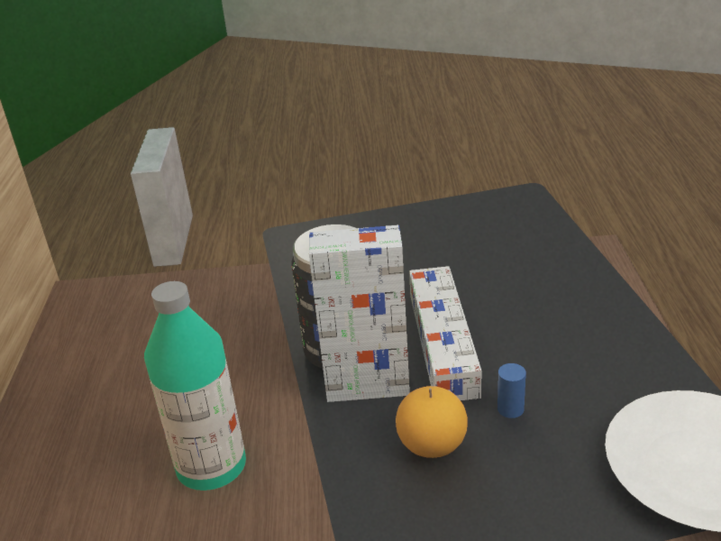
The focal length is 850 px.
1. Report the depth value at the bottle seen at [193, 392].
~73.4 centimetres.
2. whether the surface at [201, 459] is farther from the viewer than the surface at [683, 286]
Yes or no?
No.
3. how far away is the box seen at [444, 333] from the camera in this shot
~90.9 centimetres.
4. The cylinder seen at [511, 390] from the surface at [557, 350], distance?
~12.6 centimetres.
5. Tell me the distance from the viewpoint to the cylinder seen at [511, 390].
~83.1 centimetres.
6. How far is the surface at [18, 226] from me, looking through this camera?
~101.4 centimetres.
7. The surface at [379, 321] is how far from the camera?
~83.2 centimetres.
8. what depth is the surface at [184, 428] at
~75.6 centimetres.
